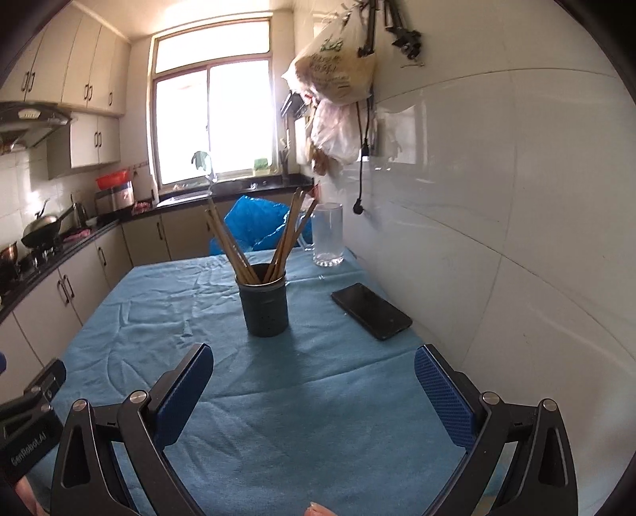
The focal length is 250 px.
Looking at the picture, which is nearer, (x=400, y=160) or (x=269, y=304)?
(x=269, y=304)

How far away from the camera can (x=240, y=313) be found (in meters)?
0.454

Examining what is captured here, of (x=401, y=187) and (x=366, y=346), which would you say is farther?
(x=401, y=187)

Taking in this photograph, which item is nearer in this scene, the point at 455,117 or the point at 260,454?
the point at 260,454

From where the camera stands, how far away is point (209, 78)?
59.15 inches

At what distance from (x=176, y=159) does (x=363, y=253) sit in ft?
6.505

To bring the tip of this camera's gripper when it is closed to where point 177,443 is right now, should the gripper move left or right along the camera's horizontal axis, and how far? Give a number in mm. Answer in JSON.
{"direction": "left", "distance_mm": 164}

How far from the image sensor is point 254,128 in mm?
1844

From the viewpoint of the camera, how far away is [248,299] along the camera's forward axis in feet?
1.187

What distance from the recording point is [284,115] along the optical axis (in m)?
1.655

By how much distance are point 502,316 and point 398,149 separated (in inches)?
18.41

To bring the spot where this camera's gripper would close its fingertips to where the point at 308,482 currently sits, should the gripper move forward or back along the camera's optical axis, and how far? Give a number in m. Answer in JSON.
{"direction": "forward", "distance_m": 0.052}

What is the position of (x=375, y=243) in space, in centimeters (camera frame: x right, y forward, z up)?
(20.5, 79.2, 10.5)

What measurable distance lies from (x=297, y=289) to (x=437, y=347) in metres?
0.356

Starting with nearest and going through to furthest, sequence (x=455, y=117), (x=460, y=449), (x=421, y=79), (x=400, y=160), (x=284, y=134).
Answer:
(x=460, y=449) < (x=455, y=117) < (x=421, y=79) < (x=400, y=160) < (x=284, y=134)

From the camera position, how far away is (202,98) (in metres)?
1.605

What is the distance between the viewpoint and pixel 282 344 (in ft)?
1.247

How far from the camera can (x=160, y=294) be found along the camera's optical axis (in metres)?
0.517

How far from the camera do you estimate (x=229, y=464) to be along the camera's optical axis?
7.66 inches

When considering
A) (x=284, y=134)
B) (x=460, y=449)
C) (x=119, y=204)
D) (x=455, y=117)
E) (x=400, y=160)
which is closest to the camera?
(x=460, y=449)

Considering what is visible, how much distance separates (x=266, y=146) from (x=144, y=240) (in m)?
1.299

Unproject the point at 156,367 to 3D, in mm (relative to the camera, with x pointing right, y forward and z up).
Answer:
(-253, 315, -149)

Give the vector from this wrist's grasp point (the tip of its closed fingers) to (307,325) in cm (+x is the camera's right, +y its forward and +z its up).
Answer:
(-1.1, 29.1, -5.2)

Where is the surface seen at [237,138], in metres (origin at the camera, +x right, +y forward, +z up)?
(-0.674, 1.860, 1.219)

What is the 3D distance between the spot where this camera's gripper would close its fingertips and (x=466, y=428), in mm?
89

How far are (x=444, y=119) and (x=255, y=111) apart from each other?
1980 mm

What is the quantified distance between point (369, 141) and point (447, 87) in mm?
370
